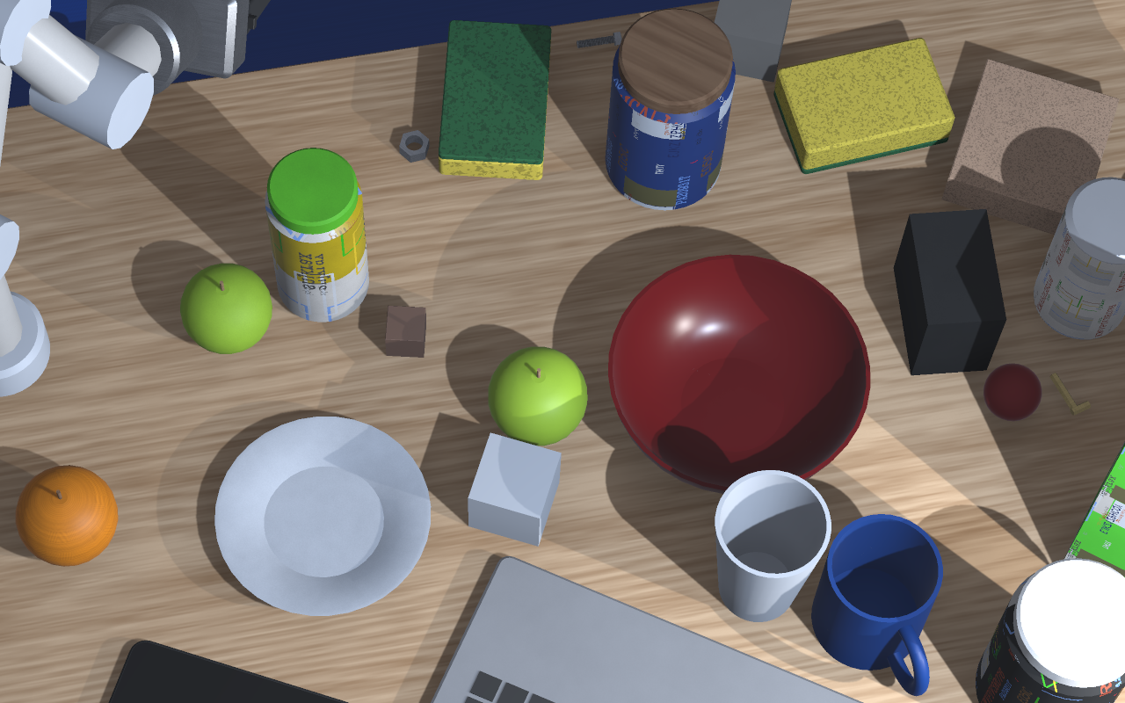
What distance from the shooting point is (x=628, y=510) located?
180.6 centimetres

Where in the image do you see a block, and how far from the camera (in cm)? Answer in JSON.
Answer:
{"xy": [949, 292], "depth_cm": 179.7}

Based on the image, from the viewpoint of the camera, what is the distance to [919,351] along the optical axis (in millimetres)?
1821

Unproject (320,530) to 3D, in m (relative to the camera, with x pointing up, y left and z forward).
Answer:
(-0.120, 0.163, 1.789)

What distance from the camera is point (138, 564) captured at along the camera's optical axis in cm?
177.9

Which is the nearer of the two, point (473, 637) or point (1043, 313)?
point (473, 637)

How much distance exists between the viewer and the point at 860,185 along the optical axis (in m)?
1.922

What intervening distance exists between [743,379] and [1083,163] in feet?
0.963

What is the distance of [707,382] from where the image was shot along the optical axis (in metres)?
1.845

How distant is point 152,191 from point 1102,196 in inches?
26.20

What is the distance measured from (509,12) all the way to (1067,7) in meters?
0.477

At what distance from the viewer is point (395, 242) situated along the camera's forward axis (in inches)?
74.47

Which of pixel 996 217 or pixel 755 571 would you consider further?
pixel 996 217

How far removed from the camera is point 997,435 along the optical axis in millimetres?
1838

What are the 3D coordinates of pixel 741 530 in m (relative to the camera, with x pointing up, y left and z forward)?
(-0.118, -0.118, 1.757)

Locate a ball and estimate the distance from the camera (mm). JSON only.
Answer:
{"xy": [1012, 392], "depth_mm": 1811}

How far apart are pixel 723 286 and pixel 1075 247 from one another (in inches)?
9.52

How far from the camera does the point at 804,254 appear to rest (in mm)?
1896

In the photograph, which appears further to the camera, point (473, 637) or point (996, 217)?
point (996, 217)
